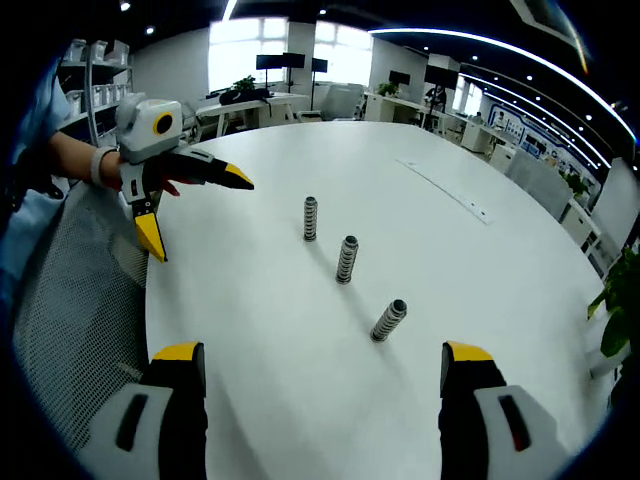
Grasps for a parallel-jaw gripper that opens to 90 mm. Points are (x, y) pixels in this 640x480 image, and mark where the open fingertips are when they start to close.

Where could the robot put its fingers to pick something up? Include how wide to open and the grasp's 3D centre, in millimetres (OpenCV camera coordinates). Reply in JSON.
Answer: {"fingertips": [[369, 312], [403, 336]], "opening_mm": 38, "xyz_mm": [54, 68, 169]}

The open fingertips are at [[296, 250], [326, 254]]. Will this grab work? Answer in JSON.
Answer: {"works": false, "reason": "misses"}

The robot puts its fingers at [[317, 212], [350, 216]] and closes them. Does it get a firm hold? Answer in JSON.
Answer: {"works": false, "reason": "finger_hits_object"}

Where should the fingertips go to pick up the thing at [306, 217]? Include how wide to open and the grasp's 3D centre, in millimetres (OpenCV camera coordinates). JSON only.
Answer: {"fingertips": [[288, 216], [334, 224]], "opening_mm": 59, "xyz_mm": [-17, -33, 258]}

